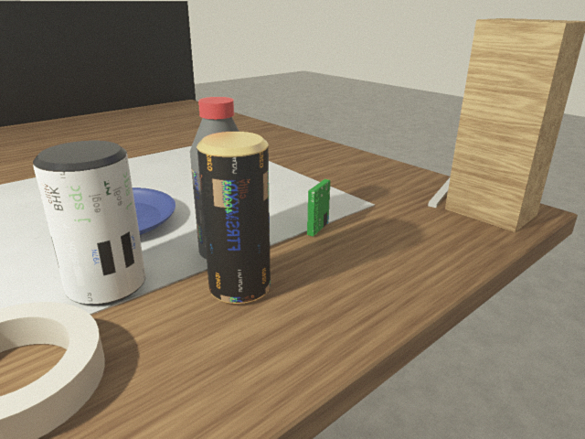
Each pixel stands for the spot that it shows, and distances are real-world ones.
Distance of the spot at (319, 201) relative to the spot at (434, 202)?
17 cm
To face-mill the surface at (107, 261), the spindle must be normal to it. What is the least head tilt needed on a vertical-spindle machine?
90°
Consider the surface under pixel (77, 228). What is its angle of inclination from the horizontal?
90°
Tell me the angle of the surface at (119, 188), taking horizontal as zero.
90°
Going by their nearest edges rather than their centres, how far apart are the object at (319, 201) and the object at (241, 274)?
9 cm
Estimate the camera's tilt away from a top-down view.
64°
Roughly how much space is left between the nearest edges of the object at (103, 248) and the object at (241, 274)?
6 cm
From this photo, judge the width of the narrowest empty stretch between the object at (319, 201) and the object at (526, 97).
15 cm
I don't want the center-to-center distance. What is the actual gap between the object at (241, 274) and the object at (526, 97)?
26 cm
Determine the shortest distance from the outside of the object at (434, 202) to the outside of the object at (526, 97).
1 cm
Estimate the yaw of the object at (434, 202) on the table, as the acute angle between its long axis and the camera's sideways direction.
59°
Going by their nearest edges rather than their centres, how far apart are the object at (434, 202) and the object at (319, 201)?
14 cm
